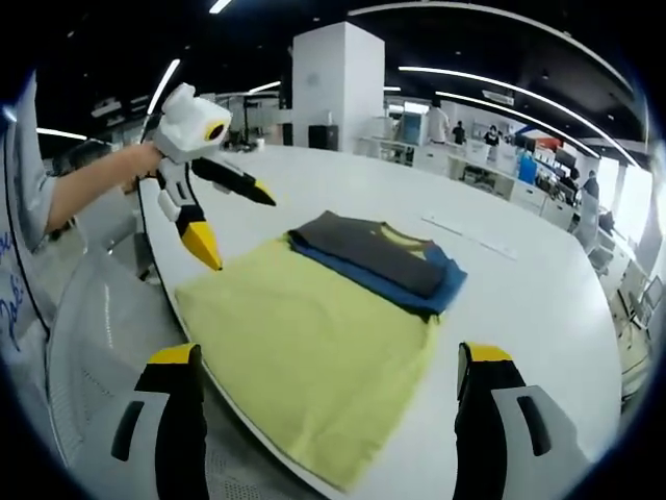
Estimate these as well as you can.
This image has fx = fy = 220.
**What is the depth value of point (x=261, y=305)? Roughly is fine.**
29 cm

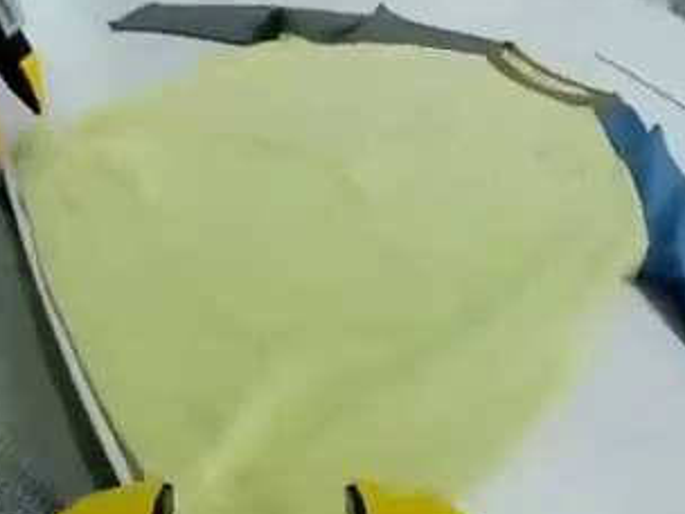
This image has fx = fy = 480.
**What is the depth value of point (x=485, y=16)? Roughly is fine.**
51 cm

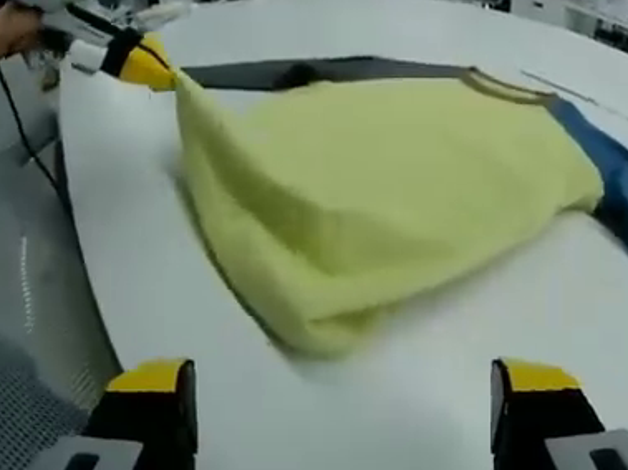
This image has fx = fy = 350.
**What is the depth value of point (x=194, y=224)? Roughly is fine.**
24 cm

